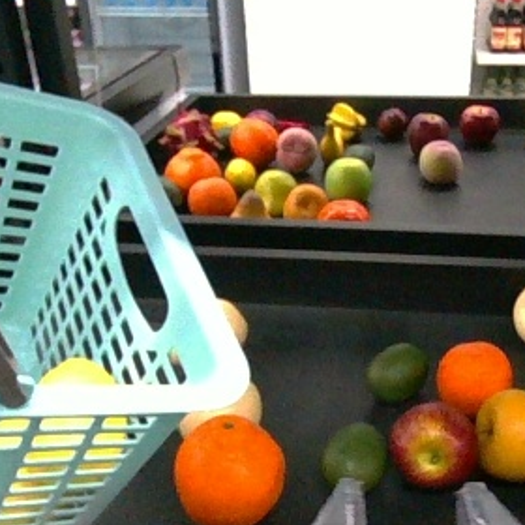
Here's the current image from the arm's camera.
Of the two sideways gaps around the red apple, is the gap to the left border the larger one?
Answer: yes
Exchanging the red apple with the orange seen at (x=231, y=469), does the orange seen at (x=231, y=469) travel toward the image's right or left side?
Answer: right
